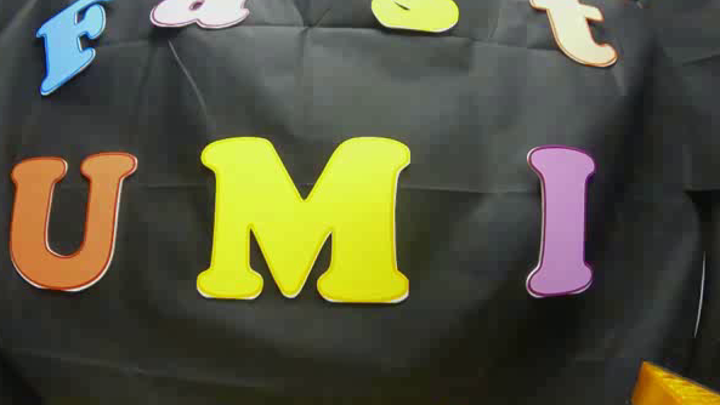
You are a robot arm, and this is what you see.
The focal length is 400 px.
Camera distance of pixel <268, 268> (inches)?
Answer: Approx. 22.3 inches.
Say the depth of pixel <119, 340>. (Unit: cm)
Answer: Approx. 51.6 centimeters.
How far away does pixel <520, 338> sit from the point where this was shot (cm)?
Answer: Approx. 57.5 centimeters.
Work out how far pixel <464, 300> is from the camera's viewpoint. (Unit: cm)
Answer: Approx. 57.9 centimeters.
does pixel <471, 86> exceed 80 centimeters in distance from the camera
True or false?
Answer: False.
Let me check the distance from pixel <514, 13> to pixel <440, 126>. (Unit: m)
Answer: Approx. 0.400 meters.
